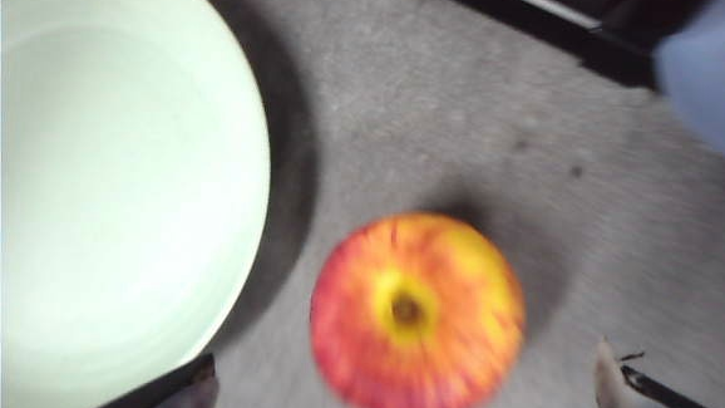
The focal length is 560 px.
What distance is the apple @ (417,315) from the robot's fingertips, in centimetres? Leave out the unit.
4.2
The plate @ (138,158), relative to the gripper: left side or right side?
left
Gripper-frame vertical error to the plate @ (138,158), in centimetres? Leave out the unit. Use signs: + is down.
-2.5
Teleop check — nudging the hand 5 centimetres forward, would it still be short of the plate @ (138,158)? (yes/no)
Yes.
